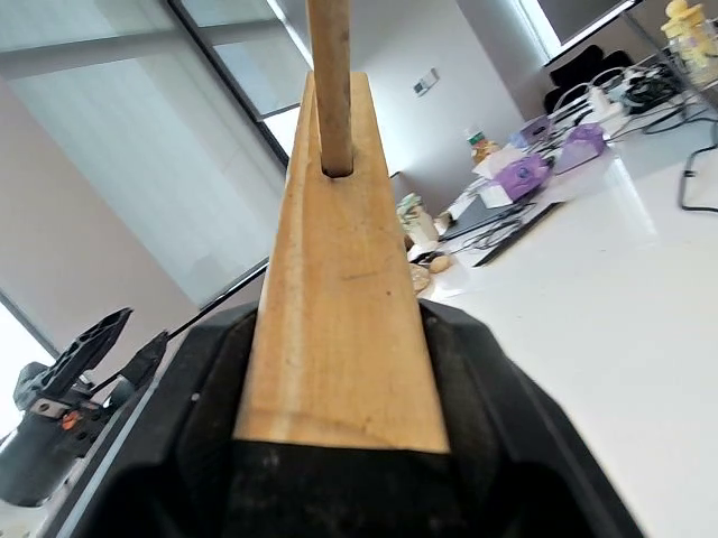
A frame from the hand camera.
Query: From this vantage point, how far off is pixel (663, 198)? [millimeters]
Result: 461 mm.
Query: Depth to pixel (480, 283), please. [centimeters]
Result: Depth: 58 cm.
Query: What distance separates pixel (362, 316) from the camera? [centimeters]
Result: Looks like 8 cm.
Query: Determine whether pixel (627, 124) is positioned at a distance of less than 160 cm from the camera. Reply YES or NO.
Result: YES
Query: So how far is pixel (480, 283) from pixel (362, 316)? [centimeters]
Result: I'd say 55 cm.
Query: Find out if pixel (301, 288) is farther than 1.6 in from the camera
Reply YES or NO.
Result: YES
